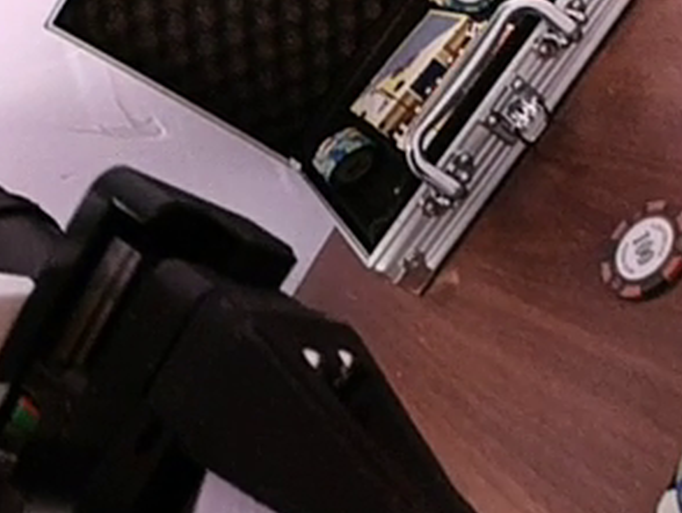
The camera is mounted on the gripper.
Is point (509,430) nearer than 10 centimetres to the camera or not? No
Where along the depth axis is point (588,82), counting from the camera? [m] 0.365 metres
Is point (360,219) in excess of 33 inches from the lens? No
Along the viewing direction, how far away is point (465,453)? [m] 0.303 metres
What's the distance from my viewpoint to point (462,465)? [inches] 11.8 inches
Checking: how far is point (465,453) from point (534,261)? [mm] 88 millimetres
